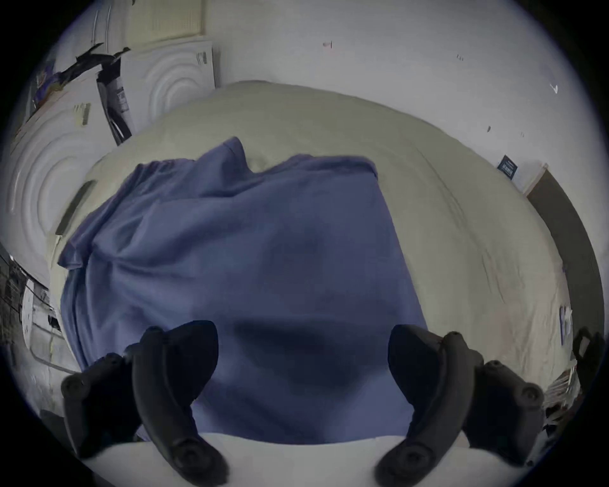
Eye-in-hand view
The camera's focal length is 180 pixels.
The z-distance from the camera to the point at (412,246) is 17.7 cm.
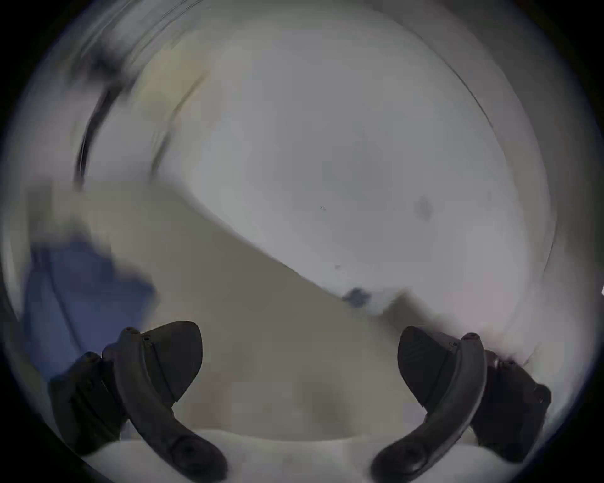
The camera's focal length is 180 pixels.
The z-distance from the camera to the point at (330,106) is 99.7 cm.
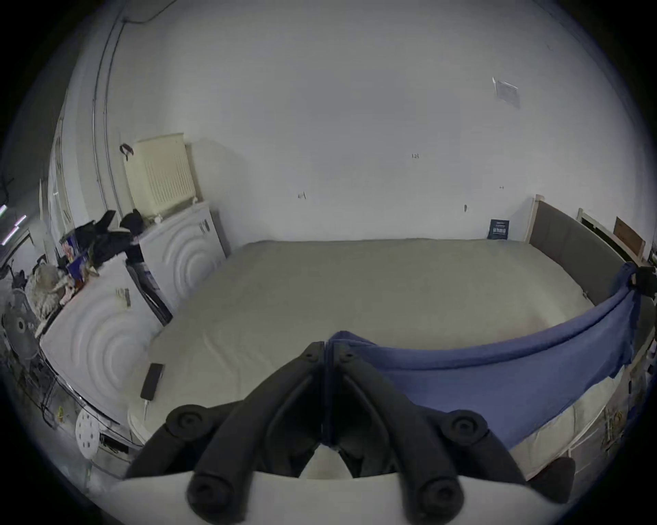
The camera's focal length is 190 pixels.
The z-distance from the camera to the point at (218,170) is 104.1 cm.
